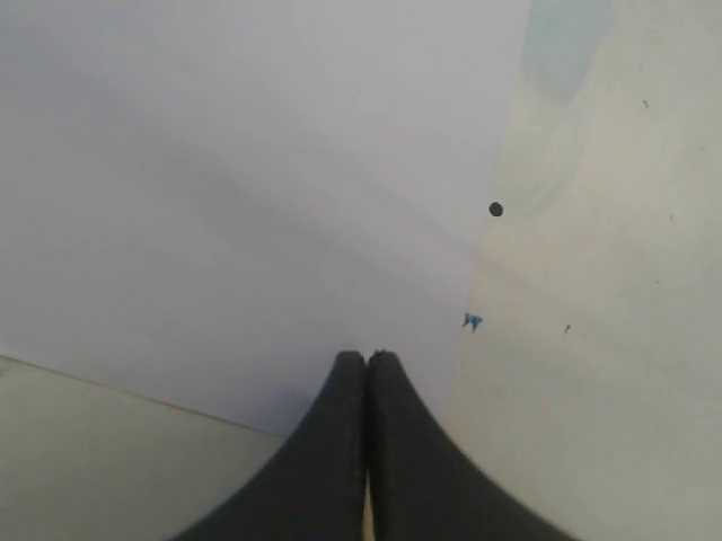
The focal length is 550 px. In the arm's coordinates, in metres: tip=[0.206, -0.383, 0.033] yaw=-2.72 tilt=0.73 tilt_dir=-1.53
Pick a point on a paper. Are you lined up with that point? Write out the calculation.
Paper: pixel (244, 188)
Where the gripper would land if lowered vertically: (360, 394)
Error right in the picture ≈ -0.029 m
Error up in the picture ≈ 0.046 m
Picture right, in the arm's axes = (cos(yaw), sin(yaw)) = (cos(-2.72), sin(-2.72)) = (-0.912, -0.409)
Picture up, in the arm's axes = (-sin(yaw), cos(yaw)) = (0.409, -0.912)
Move = error right × picture right + error up × picture up = -0.029 × (-0.912, -0.409) + 0.046 × (0.409, -0.912) = (0.045, -0.030) m
Goal = tip + move = (0.206, -0.383) + (0.045, -0.030) = (0.251, -0.413) m
Distance to move = √(0.045² + (-0.030)²) = 0.054 m
Lined up (within 0.02 m)? 0.054 ≥ 0.02, so no
